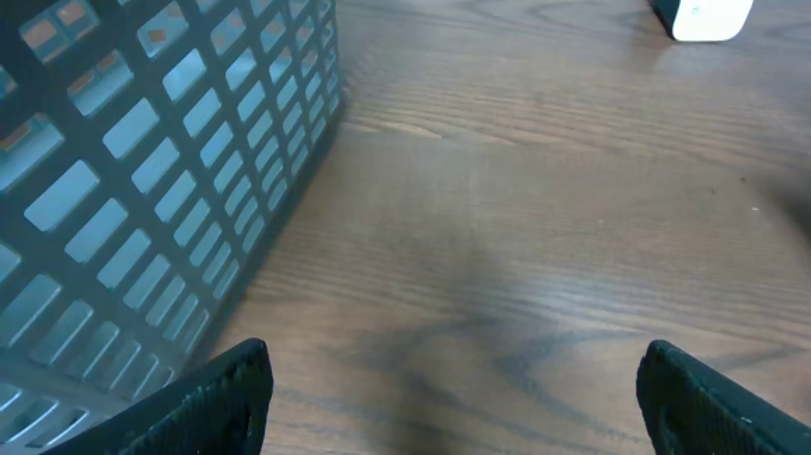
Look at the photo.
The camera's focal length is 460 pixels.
**Figure out whether the grey basket at [170, 69] lies left or right of the hand.**
left

**Would the gripper still be short of the grey basket at [170, 69] after advancing 100 mm in the direction it points?**
yes

**Should the gripper go up or down in the onboard camera view so it's aimed squarely at the grey basket at [170, 69]?**
up

